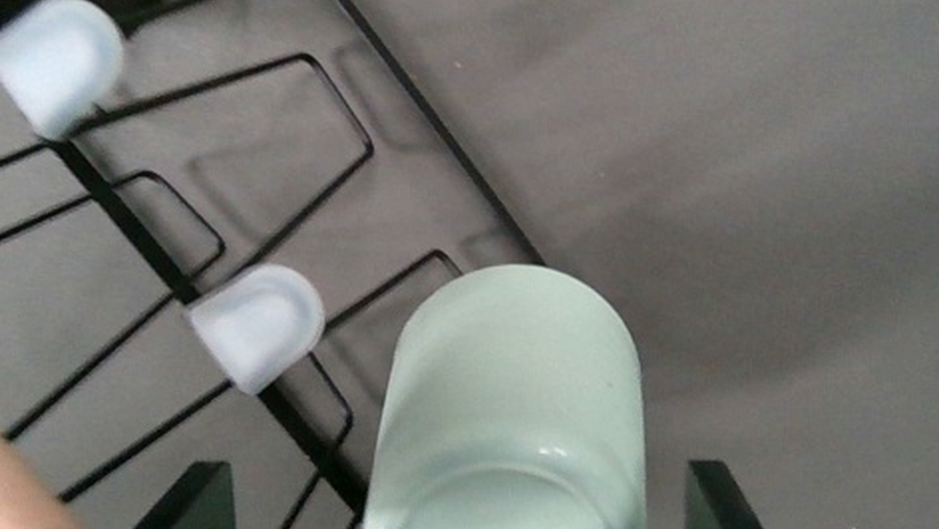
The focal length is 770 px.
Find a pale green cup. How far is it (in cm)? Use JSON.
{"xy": [504, 480], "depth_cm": 15.1}
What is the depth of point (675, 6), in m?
0.271
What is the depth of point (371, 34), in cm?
28.5
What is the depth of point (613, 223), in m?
0.296
